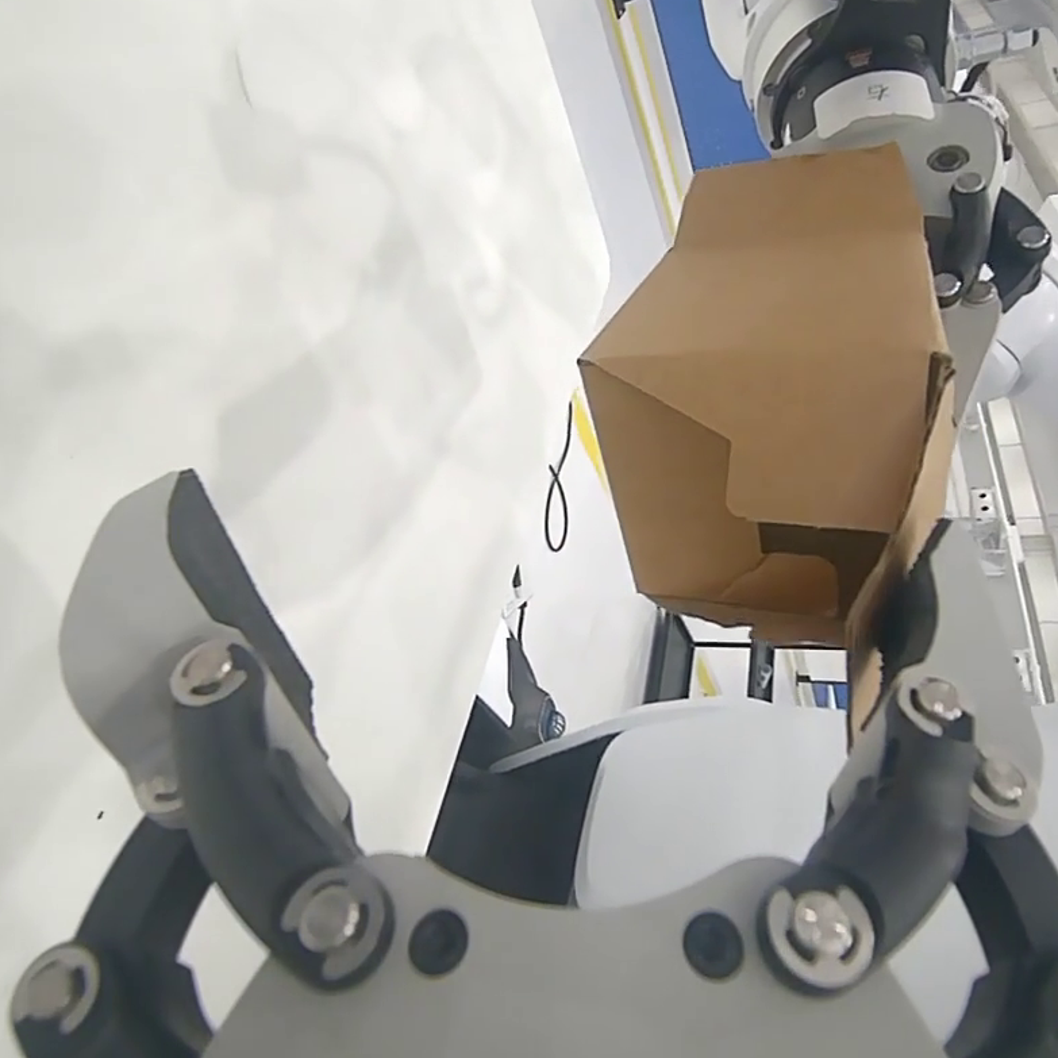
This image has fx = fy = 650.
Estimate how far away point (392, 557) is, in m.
0.323
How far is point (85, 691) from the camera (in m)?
0.078
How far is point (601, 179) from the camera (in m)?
2.349
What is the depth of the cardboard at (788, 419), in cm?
14.0
